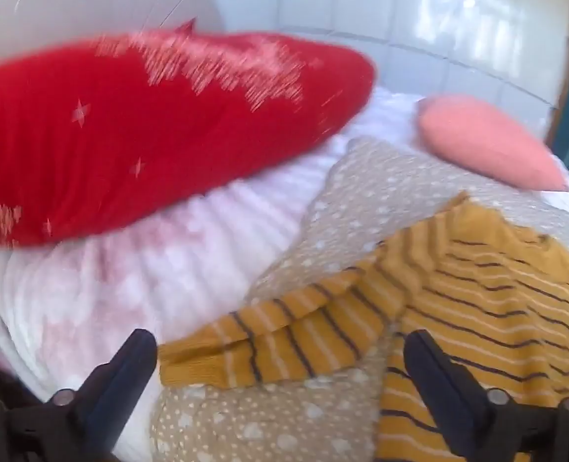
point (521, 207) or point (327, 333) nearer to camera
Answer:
point (327, 333)
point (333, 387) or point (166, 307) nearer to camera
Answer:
point (333, 387)
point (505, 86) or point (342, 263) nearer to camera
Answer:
point (342, 263)
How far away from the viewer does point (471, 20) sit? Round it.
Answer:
53 in
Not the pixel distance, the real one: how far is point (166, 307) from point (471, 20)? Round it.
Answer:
89 in
